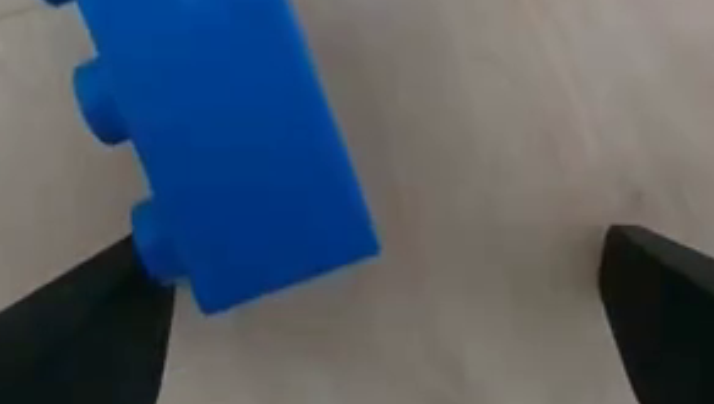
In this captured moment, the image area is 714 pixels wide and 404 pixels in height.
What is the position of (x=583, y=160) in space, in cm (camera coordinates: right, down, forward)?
(3.0, -0.6, 10.9)

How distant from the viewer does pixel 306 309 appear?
11.0 centimetres

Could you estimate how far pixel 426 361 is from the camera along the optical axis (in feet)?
0.369

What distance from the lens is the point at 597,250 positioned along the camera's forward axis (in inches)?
4.37

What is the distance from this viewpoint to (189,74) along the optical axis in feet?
0.257

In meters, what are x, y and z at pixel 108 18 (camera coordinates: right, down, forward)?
(-0.025, -0.018, 0.076)

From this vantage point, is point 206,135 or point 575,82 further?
point 575,82

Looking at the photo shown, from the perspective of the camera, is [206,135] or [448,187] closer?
[206,135]

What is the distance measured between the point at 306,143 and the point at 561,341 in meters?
0.052

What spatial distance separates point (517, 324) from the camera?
11.2cm

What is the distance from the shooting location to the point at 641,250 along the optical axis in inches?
3.90

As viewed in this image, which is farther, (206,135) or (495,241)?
(495,241)

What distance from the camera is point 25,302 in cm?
8.0

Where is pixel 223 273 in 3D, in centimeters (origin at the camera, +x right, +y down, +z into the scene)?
(-1.4, 0.7, 8.4)

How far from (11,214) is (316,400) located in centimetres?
4.9

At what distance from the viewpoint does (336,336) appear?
0.111 meters

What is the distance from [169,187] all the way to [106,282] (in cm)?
1.4

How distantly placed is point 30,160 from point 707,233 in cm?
9.3

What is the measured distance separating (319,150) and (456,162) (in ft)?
0.101

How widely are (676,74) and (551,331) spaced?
0.039 metres

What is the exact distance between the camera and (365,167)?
0.107 meters
